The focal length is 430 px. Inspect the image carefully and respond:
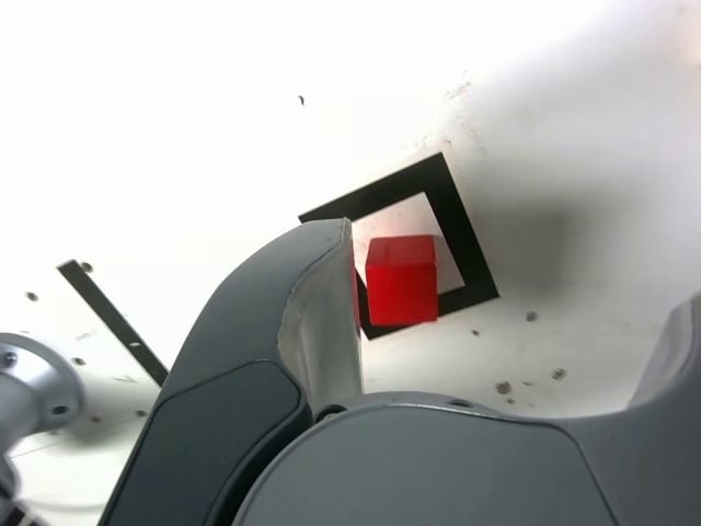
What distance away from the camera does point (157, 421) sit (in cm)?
6.8

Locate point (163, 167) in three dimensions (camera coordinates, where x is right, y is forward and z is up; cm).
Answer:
(-11.7, 27.1, 6.1)

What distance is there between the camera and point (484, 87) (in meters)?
0.227

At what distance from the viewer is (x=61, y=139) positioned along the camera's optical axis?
0.271m

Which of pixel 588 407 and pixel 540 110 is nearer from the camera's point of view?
pixel 540 110

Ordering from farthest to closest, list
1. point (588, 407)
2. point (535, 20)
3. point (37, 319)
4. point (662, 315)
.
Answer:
point (37, 319) > point (588, 407) > point (662, 315) > point (535, 20)

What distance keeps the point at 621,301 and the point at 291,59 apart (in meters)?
0.252

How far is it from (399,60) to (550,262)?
0.152m

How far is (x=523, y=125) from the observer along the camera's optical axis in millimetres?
233

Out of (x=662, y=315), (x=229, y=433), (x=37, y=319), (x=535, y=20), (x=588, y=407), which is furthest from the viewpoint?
(x=37, y=319)

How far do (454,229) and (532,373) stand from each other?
0.129 m

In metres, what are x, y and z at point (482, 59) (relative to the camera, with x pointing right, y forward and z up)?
(0.070, 0.221, 0.106)

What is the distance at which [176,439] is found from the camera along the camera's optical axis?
0.212ft

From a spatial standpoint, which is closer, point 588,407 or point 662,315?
point 662,315

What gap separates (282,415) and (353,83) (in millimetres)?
209

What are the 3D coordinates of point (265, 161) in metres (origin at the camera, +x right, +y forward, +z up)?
(-0.050, 0.261, 0.062)

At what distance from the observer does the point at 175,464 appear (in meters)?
0.062

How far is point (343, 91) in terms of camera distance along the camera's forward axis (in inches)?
9.33

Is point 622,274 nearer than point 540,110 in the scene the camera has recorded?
No

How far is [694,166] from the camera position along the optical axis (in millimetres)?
231

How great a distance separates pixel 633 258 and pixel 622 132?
0.259 ft

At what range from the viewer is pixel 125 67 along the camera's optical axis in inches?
9.68

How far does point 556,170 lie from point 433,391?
0.598 ft
